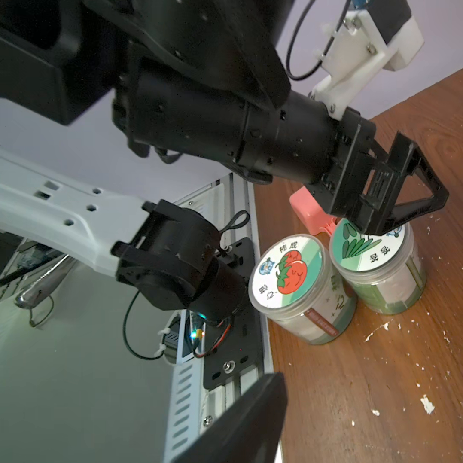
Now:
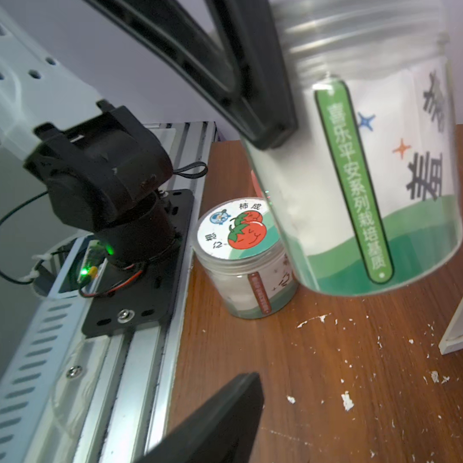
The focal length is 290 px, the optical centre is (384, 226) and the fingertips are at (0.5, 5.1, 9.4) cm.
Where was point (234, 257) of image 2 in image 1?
[286, 303]
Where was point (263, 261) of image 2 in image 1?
[312, 297]
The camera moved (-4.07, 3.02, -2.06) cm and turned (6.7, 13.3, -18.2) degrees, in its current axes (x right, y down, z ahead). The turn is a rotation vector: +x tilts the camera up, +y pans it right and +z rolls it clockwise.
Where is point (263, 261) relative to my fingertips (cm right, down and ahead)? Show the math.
Same point in image 1: (312, 297)
Lens distortion: small
With the camera's turn undone = (312, 297) rotated by (-6.7, -13.3, 18.2) degrees = (204, 301)
Parallax in x = 204 - 263 = -59 px
Pixels from centre = 204 - 384 = -180 px
Depth = (focal length * move right - pixels from centre * move ahead) / parallax = (290 * (-4.07) - (-180) * (-2.06)) / (-59) = (-1180.3 - 370.8) / (-59) = -1551.1 / (-59) = 26.3 cm
Right of the camera ≈ -11.0 cm
Down from the camera ≈ 3.0 cm
Offset = (right, down, depth) - fingertips = (-11.0, 3.0, 26.3) - (0.5, 5.1, 9.4) = (-11.5, -2.1, 16.9) cm
Between the fingers? no
